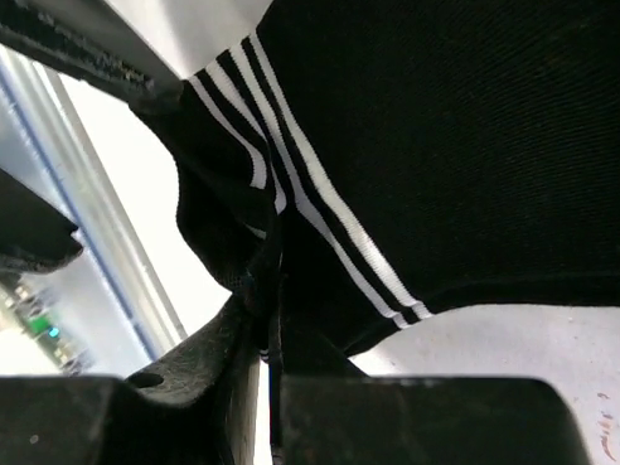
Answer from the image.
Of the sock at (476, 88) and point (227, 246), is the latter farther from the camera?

Yes.

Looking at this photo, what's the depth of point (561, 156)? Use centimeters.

8.3

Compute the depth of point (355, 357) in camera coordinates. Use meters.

0.164

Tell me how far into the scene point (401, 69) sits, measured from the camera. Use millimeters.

95

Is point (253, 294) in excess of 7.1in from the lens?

No.

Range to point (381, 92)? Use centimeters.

10.1

